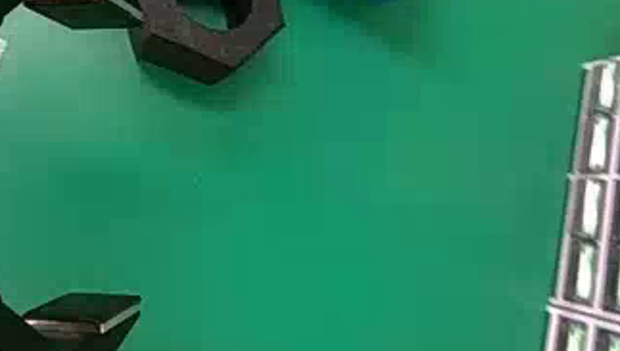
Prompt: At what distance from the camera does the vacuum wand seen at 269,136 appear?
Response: Not in frame

Prompt: Which one is more in the foreground, the point at 127,70 or the point at 461,330?
Response: The point at 127,70

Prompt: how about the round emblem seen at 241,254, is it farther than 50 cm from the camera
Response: Not in this picture

